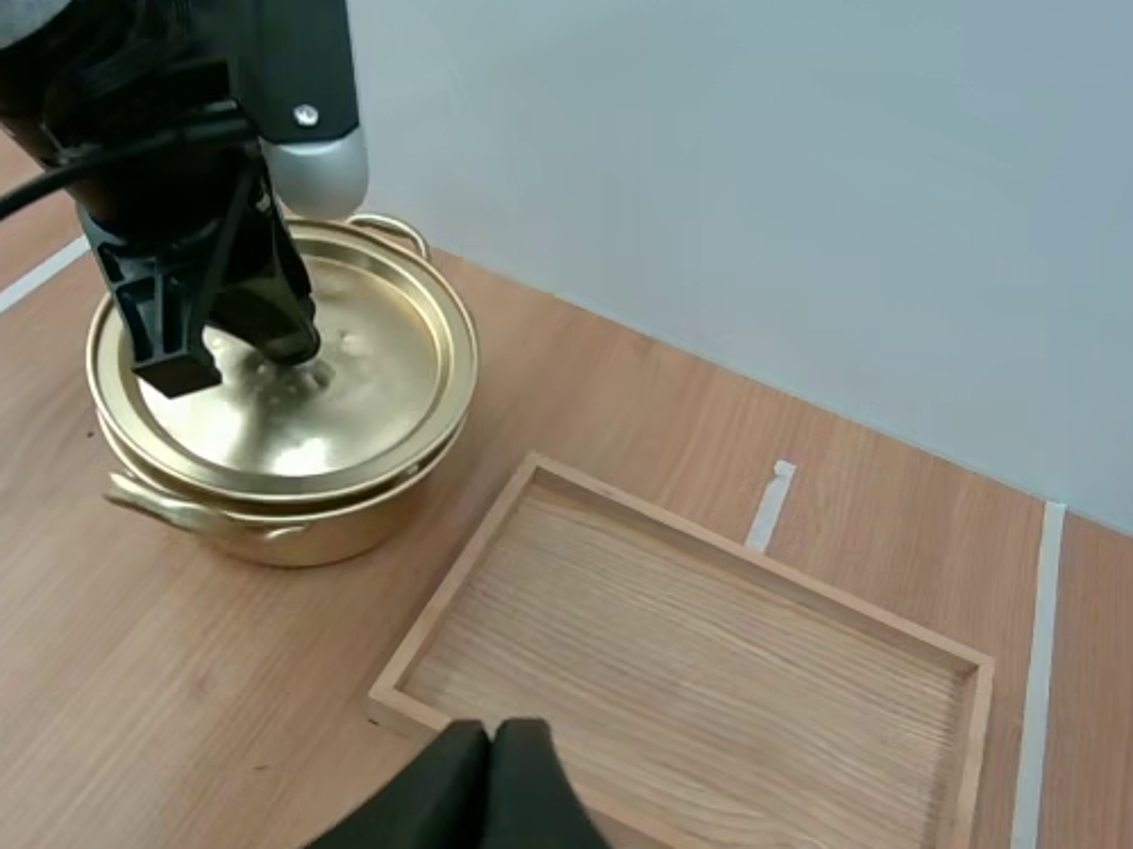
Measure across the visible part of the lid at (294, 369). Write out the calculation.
True size ≈ 16.9 cm
Opposite edges: (124, 441), (459, 301)
Size in the image = √((459 - 124)² + (441 - 301)²) = 363 px
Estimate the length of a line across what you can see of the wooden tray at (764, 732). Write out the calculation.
True size ≈ 25.8 cm
Opposite edges: (449, 574), (970, 832)
Size in the image = √((970 - 449)² + (832 - 574)²) = 581 px
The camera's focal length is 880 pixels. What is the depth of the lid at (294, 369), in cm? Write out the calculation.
Distance from the camera = focal length × true size / size in the image = 880 × 16.9 / 363 = 41.0 cm
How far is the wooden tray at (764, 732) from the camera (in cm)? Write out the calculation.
Distance from the camera = focal length × true size / size in the image = 880 × 25.8 / 581 = 39.1 cm
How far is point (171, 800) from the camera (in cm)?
35.6
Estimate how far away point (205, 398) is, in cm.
38.8
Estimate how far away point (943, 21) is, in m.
0.376
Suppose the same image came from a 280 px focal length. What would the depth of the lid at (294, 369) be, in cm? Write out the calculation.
Distance from the camera = focal length × true size / size in the image = 280 × 16.9 / 363 = 13.0 cm
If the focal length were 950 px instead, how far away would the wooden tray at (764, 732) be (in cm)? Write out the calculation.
Distance from the camera = focal length × true size / size in the image = 950 × 25.8 / 581 = 42.2 cm
